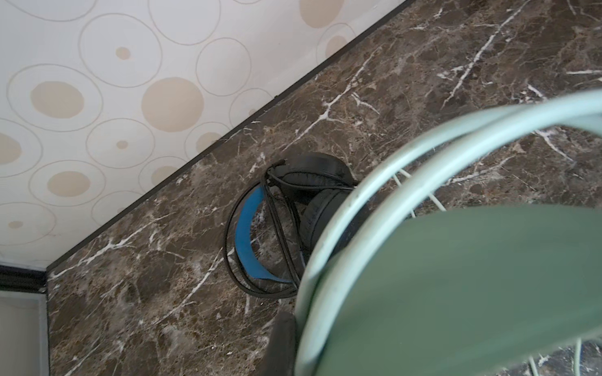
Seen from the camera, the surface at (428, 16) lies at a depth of 21 in.
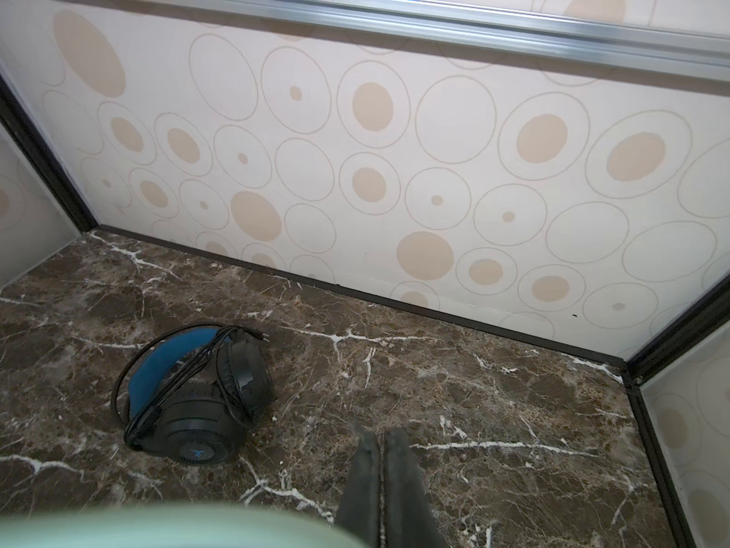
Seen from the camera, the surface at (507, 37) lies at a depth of 12 in.
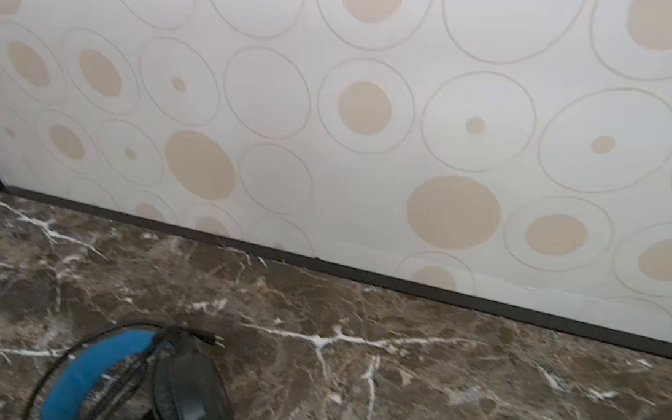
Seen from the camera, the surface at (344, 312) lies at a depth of 20 in.
